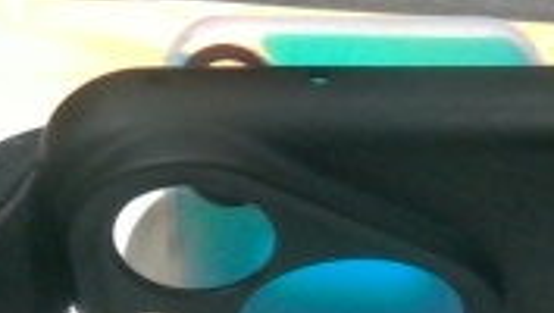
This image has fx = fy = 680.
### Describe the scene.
A black, smooth-edged part with rounded openings fills most of the close-up view, with teal and blue showing through it. Behind it lies a flat teal item with a pale, see-through rounded border, on a bright, warm-toned surface. The image is blurry and grainy.

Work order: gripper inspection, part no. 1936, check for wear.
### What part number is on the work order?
Part no. 1936

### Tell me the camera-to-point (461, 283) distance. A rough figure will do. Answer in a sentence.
I'd estimate 8 cm.

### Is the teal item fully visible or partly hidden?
It is partly hidden behind the black part.

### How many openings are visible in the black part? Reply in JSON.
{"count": 2}

